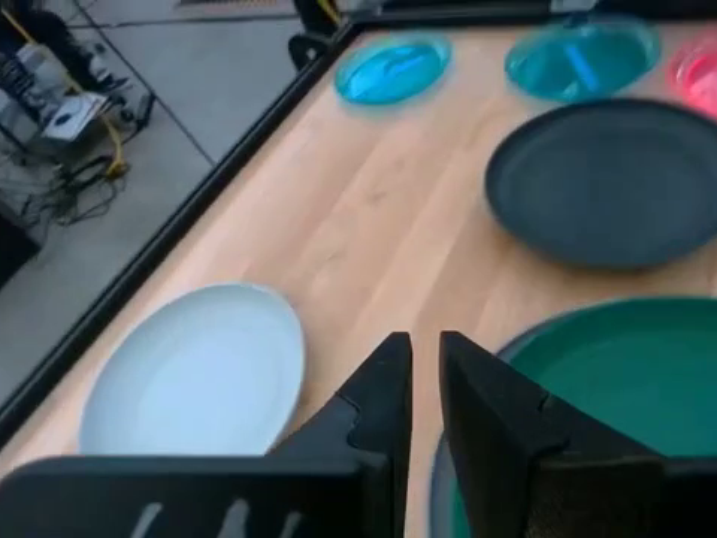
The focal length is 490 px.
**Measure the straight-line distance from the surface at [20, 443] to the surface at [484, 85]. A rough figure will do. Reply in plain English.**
roughly 589 millimetres

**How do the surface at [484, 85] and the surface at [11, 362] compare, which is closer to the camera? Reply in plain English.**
Should be the surface at [484, 85].

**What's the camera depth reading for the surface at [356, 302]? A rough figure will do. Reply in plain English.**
Roughly 415 millimetres from the viewpoint.

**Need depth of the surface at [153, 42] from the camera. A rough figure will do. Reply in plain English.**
It's 3724 millimetres away.

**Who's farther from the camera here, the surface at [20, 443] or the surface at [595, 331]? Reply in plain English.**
Looks like the surface at [20, 443].

